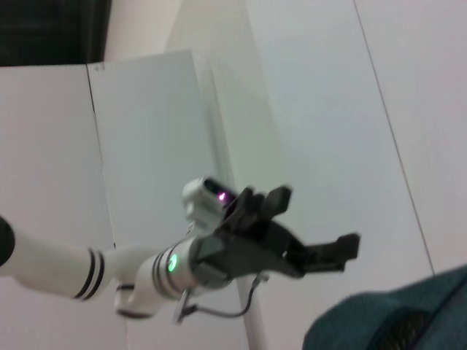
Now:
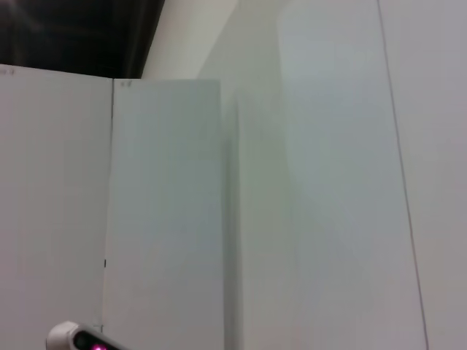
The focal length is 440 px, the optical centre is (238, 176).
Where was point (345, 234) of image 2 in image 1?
[337, 170]
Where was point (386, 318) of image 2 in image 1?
[384, 234]
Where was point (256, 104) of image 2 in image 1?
[233, 68]
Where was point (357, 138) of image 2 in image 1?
[336, 82]
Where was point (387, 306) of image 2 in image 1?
[384, 224]
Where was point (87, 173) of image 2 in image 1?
[80, 161]
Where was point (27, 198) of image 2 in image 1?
[26, 193]
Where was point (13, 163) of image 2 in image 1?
[5, 162]
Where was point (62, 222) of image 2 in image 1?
[64, 210]
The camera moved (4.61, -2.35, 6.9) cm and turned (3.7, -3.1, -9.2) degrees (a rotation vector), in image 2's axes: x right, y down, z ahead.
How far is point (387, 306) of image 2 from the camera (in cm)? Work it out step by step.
Same point in image 1: (384, 224)
Lens distortion: small
With the camera's turn undone = (384, 224) rotated by (-3.7, 3.1, 9.2) degrees = (400, 280)
Parallax in y = 280 - 306 = -26 px
Pixels from centre = 280 - 176 = 104 px
Depth = (focal length * move down - pixels from centre * move ahead) / parallax = (440 * (-2.35) - 104 * 6.9) / (-26) = (-1034 - 717.6) / (-26) = -1751.6 / (-26) = 67.4 cm
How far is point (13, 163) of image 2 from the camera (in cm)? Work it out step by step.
Same point in image 1: (5, 162)
Lens distortion: small
With the camera's turn undone = (5, 162) rotated by (-3.7, 3.1, 9.2) degrees = (38, 156)
Parallax in x = 38 - 13 = 25 px
Pixels from centre = 38 - 238 = -200 px
Depth = (focal length * move right - pixels from centre * move ahead) / parallax = (440 * 4.61 - (-200) * 6.9) / 25 = (2028.4 - (-1380)) / 25 = 3408.4 / 25 = 136.3 cm
